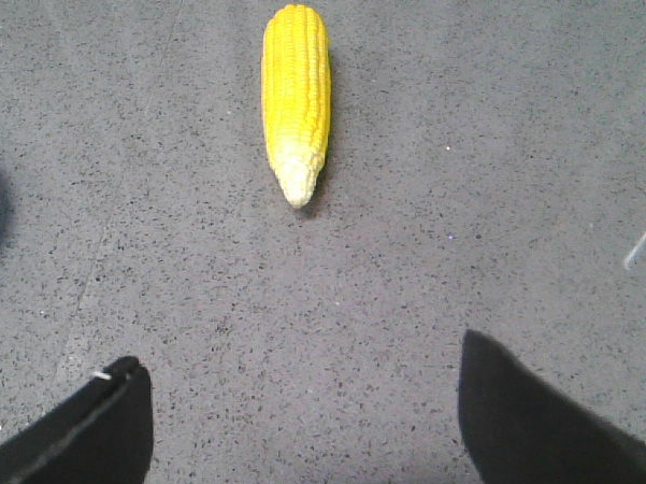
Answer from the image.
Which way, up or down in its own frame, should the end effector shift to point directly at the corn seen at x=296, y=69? up
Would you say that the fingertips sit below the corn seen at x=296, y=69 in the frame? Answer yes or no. yes
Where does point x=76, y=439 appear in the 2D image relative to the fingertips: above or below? below
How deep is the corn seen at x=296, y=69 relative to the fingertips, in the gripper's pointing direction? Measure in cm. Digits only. 28.5
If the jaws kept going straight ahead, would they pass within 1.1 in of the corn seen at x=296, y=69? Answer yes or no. no
